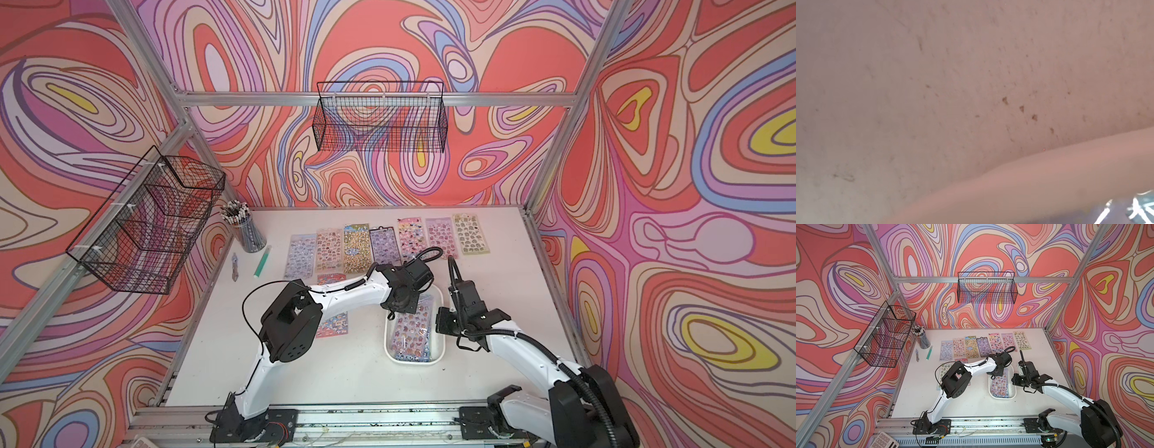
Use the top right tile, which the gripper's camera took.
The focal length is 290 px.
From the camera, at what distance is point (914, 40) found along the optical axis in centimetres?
10.3

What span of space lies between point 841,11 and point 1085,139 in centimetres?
8.8

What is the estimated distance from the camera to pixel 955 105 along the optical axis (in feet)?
0.334

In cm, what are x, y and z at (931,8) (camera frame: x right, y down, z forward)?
(-1.2, -3.0, 10.1)

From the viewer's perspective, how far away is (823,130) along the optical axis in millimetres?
112

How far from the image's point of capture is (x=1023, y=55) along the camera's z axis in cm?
9.6

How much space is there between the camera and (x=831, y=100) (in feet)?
0.361

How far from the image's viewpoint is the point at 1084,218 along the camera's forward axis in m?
0.093

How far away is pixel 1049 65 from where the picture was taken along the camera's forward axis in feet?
0.309

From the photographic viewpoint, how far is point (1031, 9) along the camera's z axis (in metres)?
0.094

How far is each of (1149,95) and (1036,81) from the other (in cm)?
3.7

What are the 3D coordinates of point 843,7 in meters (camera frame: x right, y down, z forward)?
(-0.040, -0.031, 0.106)

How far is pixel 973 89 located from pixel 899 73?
0.025 meters

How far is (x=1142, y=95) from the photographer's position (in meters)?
0.088

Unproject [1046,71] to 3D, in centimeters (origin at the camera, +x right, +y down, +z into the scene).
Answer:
(2.4, -1.2, 9.4)

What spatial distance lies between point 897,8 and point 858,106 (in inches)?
1.29

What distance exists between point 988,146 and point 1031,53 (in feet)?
0.107

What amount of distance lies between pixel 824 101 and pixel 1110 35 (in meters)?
0.097
